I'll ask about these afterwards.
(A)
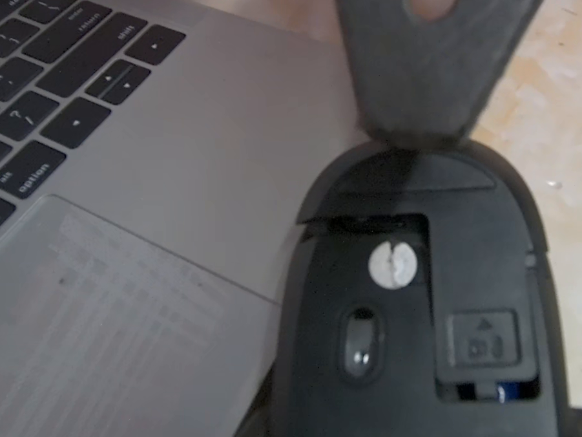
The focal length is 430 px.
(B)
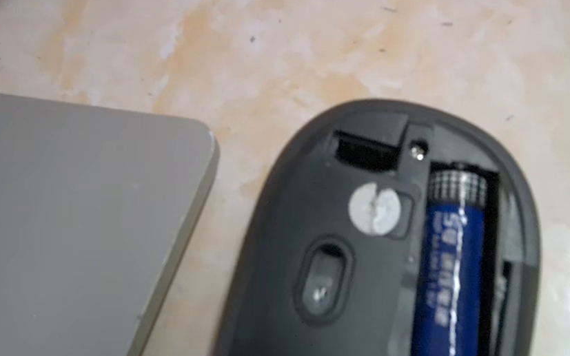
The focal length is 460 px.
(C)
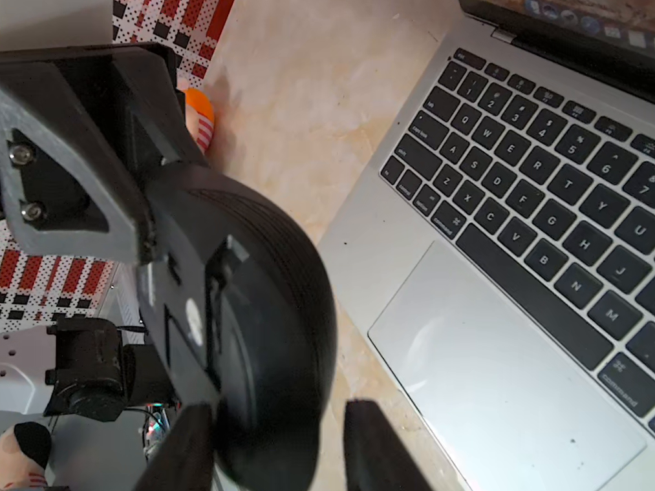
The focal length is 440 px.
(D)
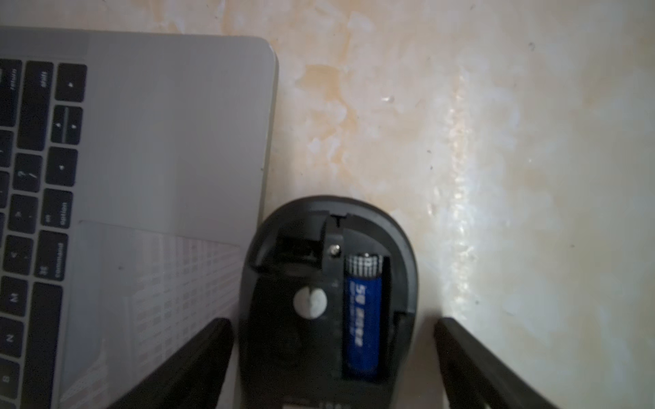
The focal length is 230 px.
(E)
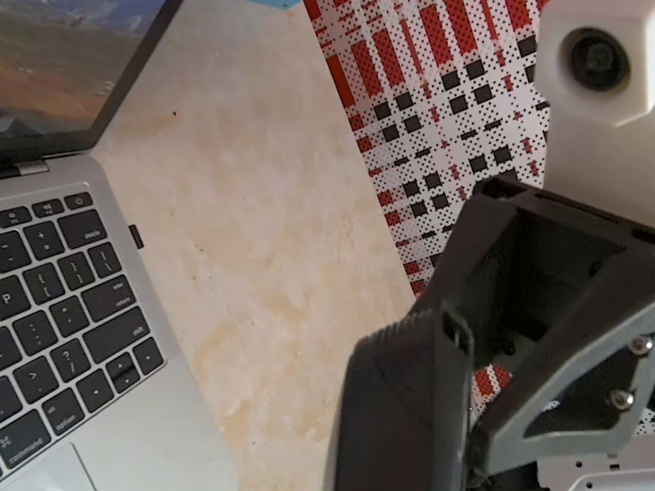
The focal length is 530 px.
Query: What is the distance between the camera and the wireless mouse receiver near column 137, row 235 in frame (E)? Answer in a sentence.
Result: That's 32.8 centimeters.
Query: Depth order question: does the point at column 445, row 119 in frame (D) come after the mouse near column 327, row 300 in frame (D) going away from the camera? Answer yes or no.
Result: Yes.
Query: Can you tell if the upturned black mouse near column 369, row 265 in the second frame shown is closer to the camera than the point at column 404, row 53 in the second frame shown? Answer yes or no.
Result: Yes.
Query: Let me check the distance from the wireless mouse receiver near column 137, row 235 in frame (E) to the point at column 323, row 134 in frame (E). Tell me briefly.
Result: Around 31.8 centimeters.
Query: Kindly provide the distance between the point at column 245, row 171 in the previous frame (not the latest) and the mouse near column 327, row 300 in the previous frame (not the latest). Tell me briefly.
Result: Around 6.2 centimeters.
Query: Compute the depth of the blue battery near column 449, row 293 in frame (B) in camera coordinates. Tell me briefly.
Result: Depth: 8.7 centimeters.
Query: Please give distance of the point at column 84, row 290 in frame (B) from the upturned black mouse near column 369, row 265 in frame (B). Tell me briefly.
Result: About 7.3 centimeters, straight-line.
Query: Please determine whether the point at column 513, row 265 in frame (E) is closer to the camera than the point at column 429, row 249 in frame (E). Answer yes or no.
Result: Yes.
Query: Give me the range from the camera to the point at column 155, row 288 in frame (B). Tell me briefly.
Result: 12.0 centimeters from the camera.
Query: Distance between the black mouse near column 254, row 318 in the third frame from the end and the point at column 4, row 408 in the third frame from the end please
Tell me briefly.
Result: roughly 42.8 centimeters
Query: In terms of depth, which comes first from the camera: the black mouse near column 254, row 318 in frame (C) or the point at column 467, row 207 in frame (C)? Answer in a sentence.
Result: I'd say the black mouse near column 254, row 318 in frame (C).
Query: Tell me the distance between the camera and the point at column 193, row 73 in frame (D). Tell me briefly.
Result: 10.3 centimeters, roughly.
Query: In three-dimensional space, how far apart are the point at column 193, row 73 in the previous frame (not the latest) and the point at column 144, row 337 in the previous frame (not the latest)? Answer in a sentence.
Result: They're about 11.6 centimeters apart.
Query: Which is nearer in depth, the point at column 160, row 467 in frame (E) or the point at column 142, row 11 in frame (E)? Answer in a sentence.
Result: The point at column 142, row 11 in frame (E) is the nearer one.
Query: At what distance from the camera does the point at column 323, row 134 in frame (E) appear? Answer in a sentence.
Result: I'd say 60.6 centimeters.
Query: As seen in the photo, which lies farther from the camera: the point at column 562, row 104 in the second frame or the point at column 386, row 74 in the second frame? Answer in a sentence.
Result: The point at column 386, row 74 in the second frame is deeper.
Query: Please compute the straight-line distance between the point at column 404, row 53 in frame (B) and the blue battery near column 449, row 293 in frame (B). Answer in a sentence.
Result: I'd say 8.8 centimeters.
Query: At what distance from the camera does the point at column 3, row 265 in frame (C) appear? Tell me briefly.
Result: Around 64.5 centimeters.
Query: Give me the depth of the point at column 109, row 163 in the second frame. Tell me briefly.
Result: Estimated at 14.1 centimeters.
